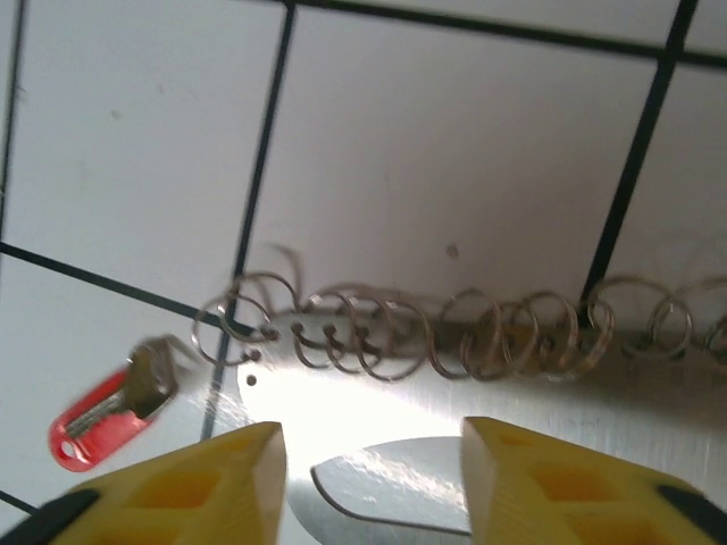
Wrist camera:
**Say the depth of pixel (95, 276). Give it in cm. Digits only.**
16

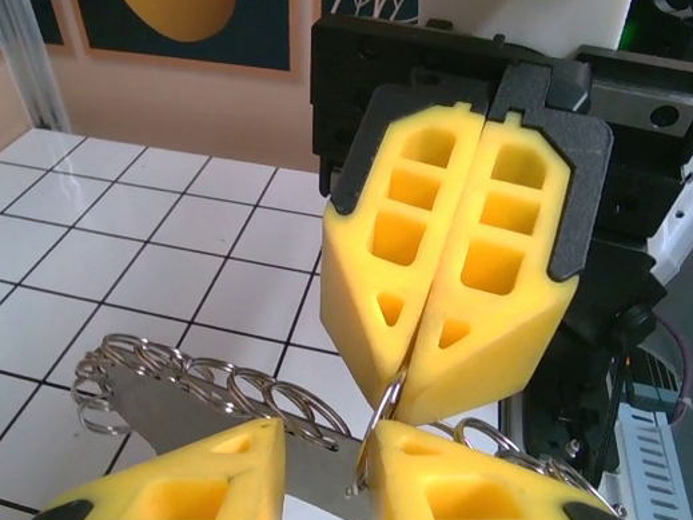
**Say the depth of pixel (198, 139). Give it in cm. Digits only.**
80

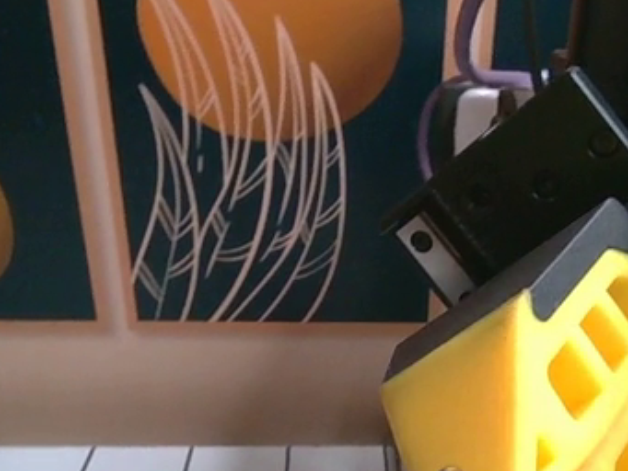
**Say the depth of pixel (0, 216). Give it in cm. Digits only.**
75

